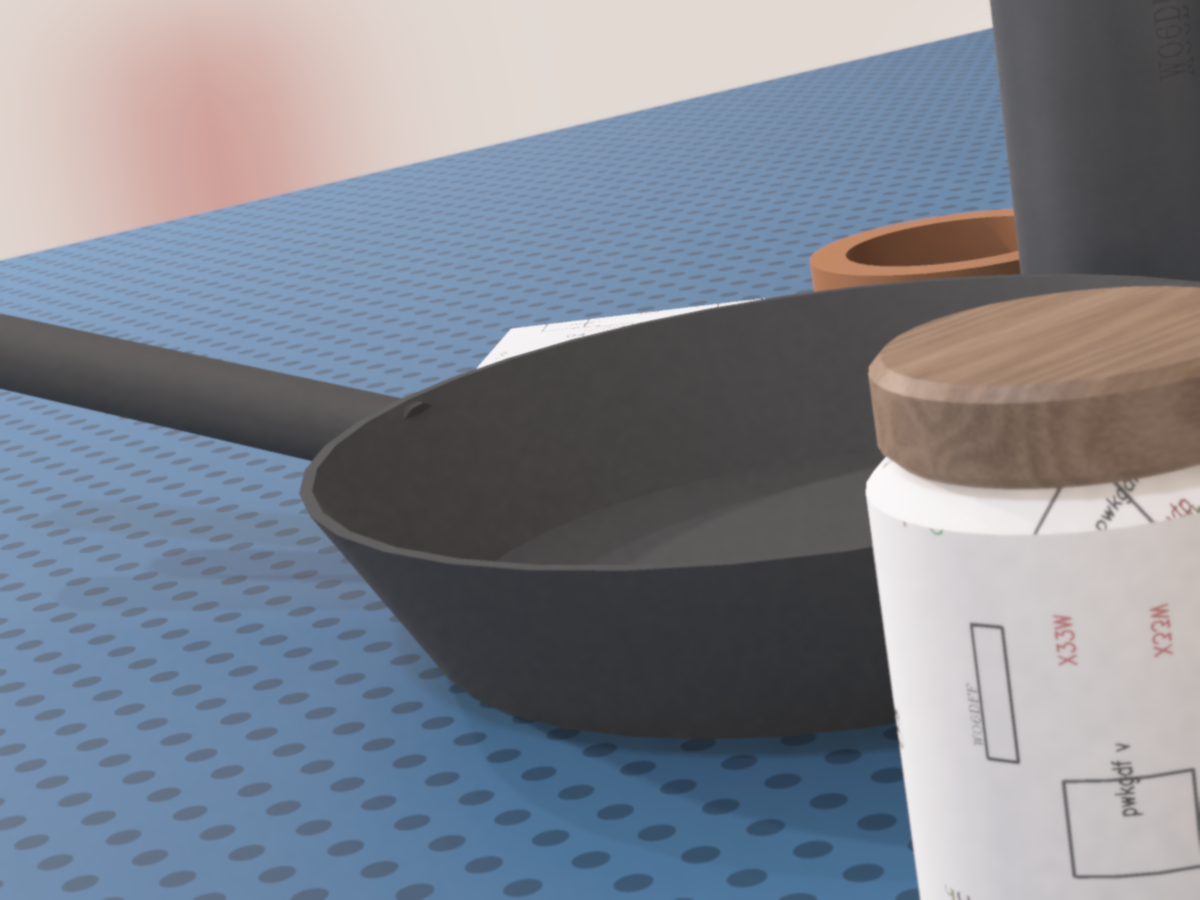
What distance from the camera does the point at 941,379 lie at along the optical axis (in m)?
0.34

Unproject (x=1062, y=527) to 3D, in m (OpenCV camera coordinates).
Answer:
(0.063, 0.011, 0.326)

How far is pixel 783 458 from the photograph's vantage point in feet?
2.16

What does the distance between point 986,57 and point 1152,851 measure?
4.001 feet

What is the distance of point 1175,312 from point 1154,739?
0.06 metres

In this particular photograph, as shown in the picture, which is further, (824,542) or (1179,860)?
(824,542)

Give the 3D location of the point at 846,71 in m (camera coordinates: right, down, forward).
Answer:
(0.160, -0.246, 1.550)

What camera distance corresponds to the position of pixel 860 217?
1.03 metres

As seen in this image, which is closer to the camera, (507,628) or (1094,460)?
(1094,460)

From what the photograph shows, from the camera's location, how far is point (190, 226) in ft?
4.37

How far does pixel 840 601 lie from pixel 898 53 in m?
1.20

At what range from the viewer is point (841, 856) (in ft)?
1.38

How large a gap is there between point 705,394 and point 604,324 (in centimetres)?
10.6

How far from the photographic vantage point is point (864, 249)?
847 mm

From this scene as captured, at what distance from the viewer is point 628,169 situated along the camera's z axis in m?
1.28

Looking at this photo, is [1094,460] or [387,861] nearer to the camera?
[1094,460]

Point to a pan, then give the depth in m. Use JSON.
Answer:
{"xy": [596, 487], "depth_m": 0.644}

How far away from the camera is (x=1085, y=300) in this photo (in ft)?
1.21
